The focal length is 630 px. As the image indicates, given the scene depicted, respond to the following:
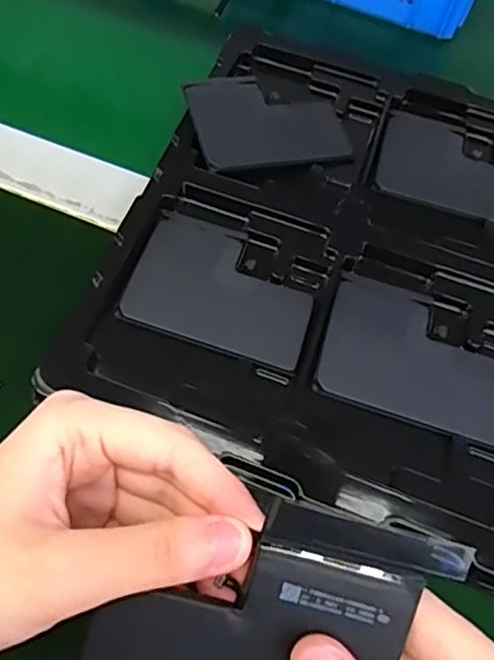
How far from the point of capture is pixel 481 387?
0.305 m

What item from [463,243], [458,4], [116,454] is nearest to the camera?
[116,454]

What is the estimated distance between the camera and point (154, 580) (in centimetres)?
18.2

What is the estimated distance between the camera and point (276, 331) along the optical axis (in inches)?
12.17

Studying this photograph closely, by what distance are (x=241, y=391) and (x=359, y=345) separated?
6.3 cm

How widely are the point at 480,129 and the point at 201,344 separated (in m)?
0.231

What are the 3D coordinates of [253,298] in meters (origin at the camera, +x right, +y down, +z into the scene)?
(0.003, -0.016, 0.317)

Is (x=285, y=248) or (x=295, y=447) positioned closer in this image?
(x=295, y=447)

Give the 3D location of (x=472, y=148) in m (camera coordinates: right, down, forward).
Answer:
(0.139, -0.112, 0.382)

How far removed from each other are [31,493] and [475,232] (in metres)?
0.268

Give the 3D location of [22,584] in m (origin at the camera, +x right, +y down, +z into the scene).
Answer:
(-0.060, 0.067, 0.173)

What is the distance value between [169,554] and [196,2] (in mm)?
485

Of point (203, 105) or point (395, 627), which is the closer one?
point (395, 627)

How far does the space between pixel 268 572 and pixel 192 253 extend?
174mm

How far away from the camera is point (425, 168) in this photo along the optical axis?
0.370m

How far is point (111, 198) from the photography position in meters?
0.346

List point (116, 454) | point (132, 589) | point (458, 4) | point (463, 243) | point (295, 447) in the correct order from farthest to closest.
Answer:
point (458, 4) → point (463, 243) → point (295, 447) → point (116, 454) → point (132, 589)

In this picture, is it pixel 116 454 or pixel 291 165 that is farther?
pixel 291 165

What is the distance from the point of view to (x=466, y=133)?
386 mm

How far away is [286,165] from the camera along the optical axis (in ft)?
1.174

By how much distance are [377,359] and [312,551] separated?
13.2 cm

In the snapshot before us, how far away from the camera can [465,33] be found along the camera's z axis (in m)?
0.453

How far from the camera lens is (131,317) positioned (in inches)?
11.97
